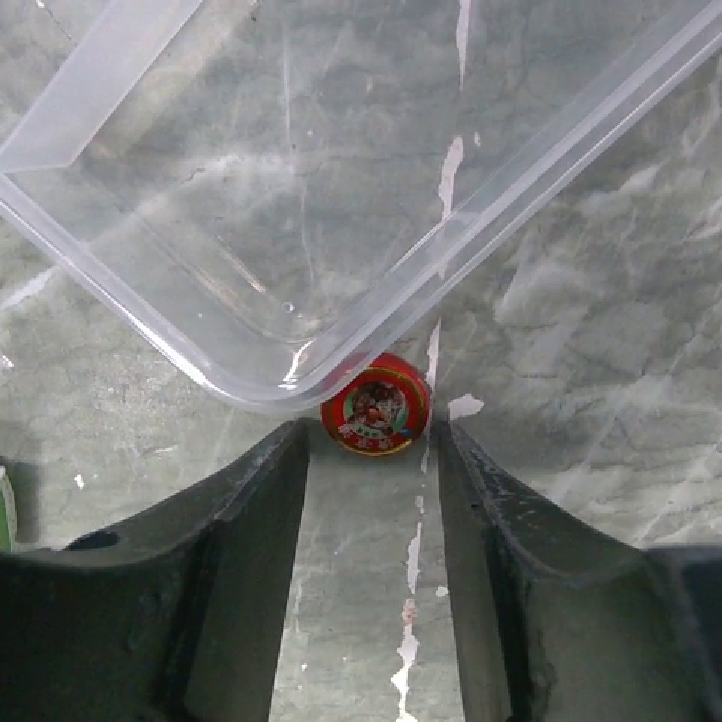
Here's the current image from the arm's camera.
Report fingertip-to-small round red tin located at x=375, y=406 range. No need to be exact.
1 cm

